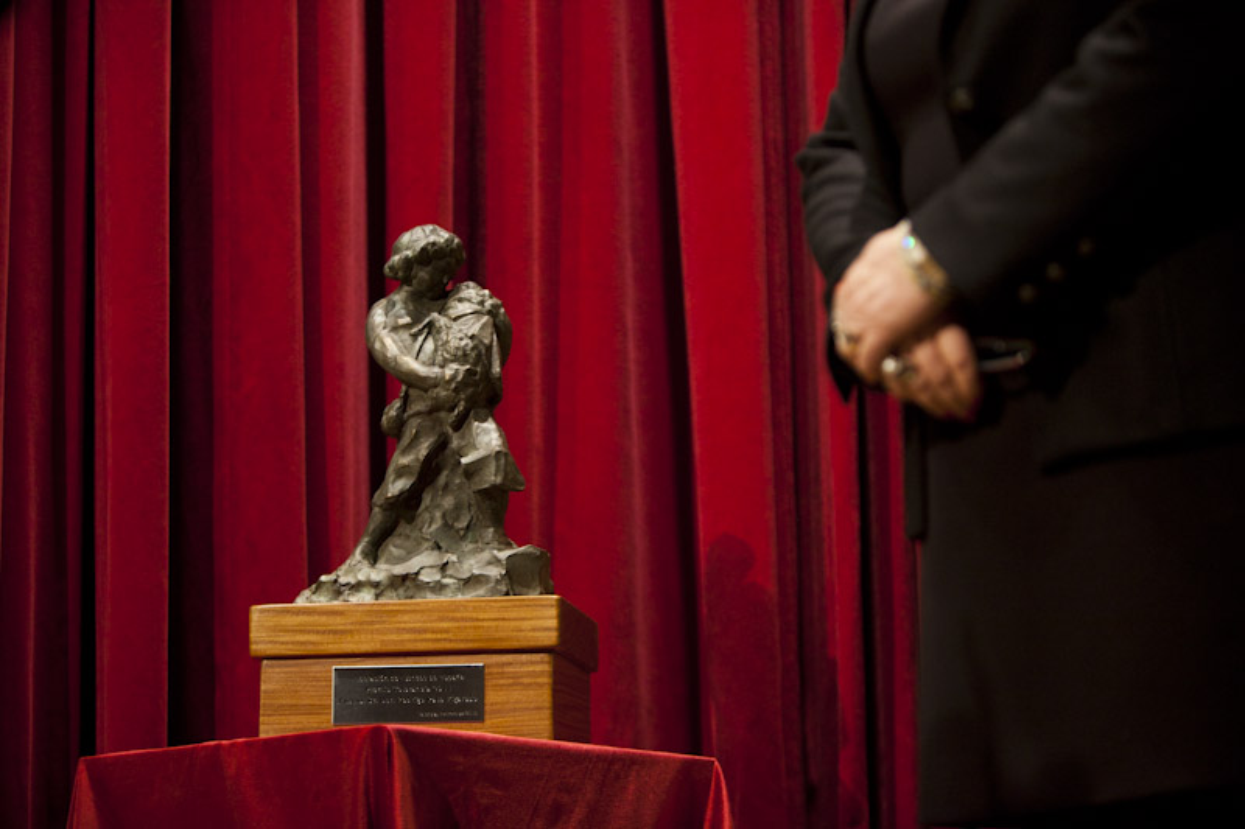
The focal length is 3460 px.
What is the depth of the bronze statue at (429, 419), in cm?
303.4
